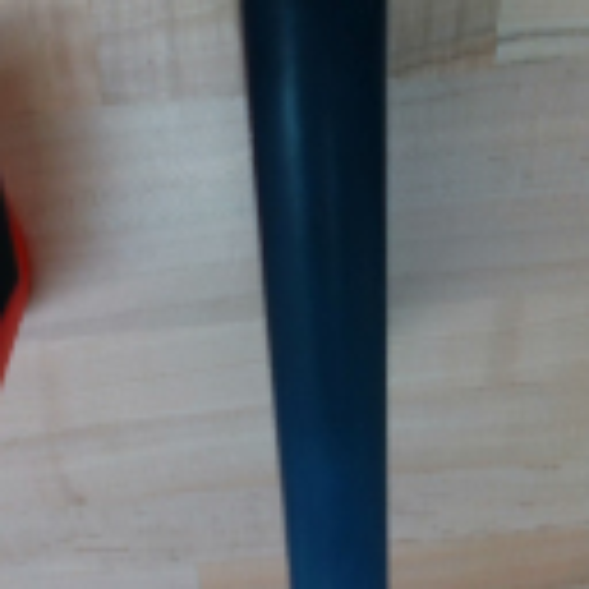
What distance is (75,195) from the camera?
0.733 ft

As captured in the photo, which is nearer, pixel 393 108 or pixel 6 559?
pixel 393 108

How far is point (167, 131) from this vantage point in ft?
0.702

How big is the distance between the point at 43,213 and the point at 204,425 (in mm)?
99

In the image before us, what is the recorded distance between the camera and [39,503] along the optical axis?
0.931ft

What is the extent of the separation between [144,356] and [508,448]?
177mm

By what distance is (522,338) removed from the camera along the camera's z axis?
255 millimetres

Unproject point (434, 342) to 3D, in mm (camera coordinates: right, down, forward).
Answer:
(63, 17, 256)

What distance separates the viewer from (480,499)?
0.292 meters

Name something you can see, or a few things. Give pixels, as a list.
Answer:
- book (319, 301)

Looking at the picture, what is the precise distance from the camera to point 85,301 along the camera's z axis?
0.241 meters

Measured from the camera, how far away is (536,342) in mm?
256

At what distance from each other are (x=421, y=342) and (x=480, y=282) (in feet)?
0.107

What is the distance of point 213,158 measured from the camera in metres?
0.218

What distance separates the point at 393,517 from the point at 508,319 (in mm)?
101

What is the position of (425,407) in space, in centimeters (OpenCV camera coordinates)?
(6.2, 4.1, 27.0)
